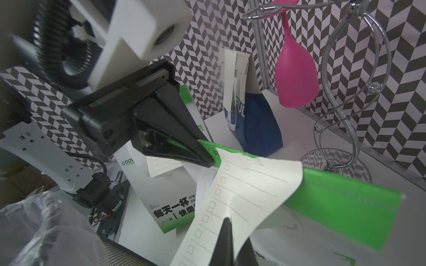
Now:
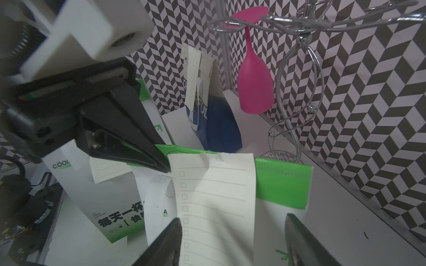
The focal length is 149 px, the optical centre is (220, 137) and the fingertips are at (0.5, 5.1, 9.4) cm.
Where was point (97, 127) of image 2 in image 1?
[147, 127]
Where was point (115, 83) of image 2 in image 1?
[159, 84]
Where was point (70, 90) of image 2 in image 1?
[125, 95]
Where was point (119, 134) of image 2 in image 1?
[166, 132]
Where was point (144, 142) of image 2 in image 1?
[188, 138]
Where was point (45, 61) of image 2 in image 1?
[104, 70]
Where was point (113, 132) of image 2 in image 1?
[161, 131]
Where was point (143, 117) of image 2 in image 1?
[185, 114]
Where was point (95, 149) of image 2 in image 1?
[147, 148]
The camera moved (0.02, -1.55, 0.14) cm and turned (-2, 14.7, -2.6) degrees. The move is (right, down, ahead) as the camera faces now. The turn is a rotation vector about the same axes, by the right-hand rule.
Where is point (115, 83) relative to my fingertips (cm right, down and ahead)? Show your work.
In image 1: (159, 84)
Lens distortion: small
Corrected for the turn = (159, 84) rotated by (2, -14.7, 2.6) degrees = (110, 65)
Parallax in y = 65 - 83 = -18 px
Pixels from centre = 65 - 137 = -72 px
Depth = (focal length * move down - pixels from centre * move ahead) / parallax = (149 * (-1.55) - (-72) * 0.14) / (-18) = (-230.95 - (-10.08)) / (-18) = -220.87 / (-18) = 12.3 cm
Right of the camera ≈ -8.8 cm
Down from the camera ≈ -4.2 cm
Offset = (right, down, depth) - fingertips = (-8.8, -4.2, 12.3) - (0.5, 5.1, 9.4) = (-9.3, -9.3, 2.9) cm
Would the fingertips close on that exact spot? no
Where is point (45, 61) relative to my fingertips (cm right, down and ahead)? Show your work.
In image 1: (104, 70)
Lens distortion: small
Corrected for the turn = (104, 70) rotated by (2, -14.7, 2.6) degrees = (26, 34)
Parallax in y = 34 - 61 = -27 px
Pixels from centre = 34 - 137 = -103 px
Depth = (focal length * move down - pixels from centre * move ahead) / parallax = (149 * (-1.55) - (-103) * 0.14) / (-27) = (-230.95 - (-14.42)) / (-27) = -216.53 / (-27) = 8.0 cm
Right of the camera ≈ -9.4 cm
Down from the camera ≈ -3.9 cm
Offset = (right, down, depth) - fingertips = (-9.4, -3.9, 8.0) - (0.5, 5.1, 9.4) = (-9.9, -9.0, -1.4) cm
Would the fingertips close on that exact spot? no
